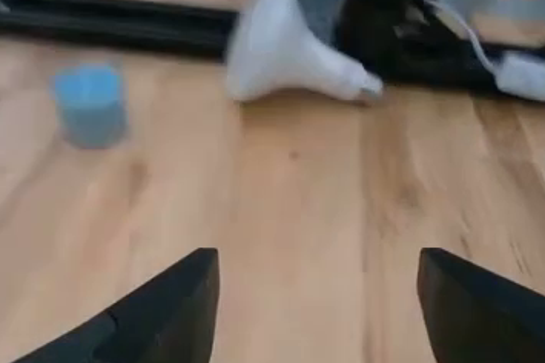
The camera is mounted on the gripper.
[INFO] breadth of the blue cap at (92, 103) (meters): 0.045
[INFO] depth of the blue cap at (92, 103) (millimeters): 332
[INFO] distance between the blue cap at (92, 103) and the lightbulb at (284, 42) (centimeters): 14.3
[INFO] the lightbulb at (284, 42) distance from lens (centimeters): 36.7
